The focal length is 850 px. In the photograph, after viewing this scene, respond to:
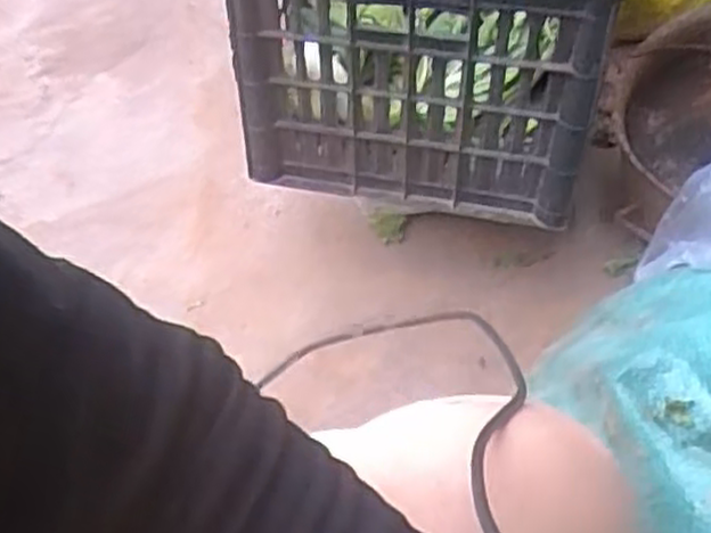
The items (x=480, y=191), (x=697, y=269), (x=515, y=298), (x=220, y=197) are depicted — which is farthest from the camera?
(x=220, y=197)

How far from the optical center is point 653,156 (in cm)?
96.8

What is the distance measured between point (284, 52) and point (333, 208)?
0.321m

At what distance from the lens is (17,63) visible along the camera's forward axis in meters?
1.401

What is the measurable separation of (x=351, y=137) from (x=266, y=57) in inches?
4.74

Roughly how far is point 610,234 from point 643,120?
141mm

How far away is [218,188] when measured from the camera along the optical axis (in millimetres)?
1163

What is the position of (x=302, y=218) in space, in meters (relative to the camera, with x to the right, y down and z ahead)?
(-0.068, -0.062, 1.069)

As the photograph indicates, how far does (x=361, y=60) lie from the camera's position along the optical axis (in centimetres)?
88.3

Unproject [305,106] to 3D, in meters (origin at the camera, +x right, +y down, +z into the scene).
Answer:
(-0.049, -0.158, 0.823)

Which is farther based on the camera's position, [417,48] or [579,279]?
[579,279]

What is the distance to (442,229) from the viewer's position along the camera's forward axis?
3.443ft

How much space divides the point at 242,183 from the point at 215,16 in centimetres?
34.0

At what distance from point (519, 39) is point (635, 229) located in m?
0.237

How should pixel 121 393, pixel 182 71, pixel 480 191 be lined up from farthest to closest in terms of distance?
pixel 182 71
pixel 480 191
pixel 121 393

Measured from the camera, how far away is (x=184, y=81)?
4.207ft

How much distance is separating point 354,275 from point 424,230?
0.112 metres

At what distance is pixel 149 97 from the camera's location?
1267 millimetres

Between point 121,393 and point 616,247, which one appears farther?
point 616,247

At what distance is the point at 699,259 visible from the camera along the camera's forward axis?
2.247ft

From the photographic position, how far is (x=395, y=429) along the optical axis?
419 mm

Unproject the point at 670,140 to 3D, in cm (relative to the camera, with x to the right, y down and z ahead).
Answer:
(36.5, -14.8, 99.4)

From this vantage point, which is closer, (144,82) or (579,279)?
(579,279)
